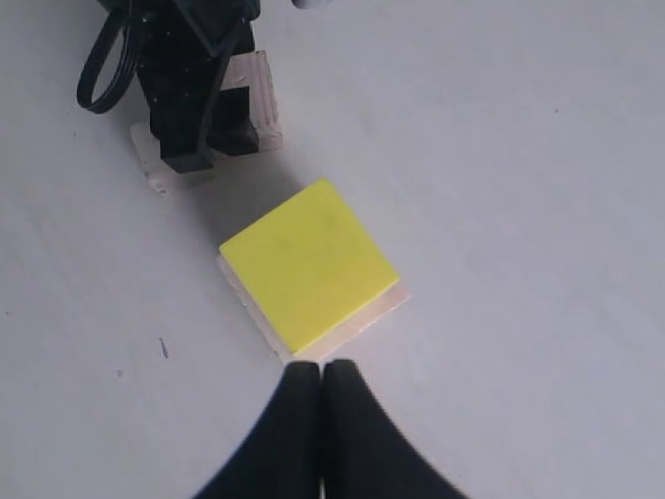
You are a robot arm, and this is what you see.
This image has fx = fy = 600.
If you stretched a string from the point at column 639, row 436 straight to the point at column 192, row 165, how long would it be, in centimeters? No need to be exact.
33
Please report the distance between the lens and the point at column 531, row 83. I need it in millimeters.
446
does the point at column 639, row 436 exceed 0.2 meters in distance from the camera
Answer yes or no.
Yes
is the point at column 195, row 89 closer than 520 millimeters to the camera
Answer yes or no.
Yes
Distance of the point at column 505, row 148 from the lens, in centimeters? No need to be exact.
44
